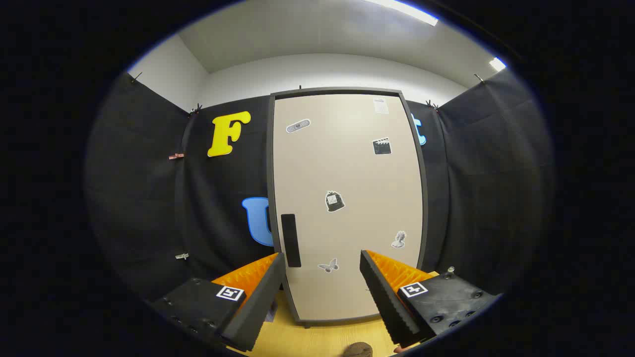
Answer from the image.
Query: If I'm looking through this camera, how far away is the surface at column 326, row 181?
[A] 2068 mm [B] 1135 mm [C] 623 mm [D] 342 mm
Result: D
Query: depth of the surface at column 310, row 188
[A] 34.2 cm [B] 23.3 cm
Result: A
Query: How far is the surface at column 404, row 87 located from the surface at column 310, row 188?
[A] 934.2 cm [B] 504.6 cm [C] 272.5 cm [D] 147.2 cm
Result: D
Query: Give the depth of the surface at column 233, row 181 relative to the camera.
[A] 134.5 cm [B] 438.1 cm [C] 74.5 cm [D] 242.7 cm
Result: C
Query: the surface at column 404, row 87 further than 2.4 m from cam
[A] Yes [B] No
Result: B
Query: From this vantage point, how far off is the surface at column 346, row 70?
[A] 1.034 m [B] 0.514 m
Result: A
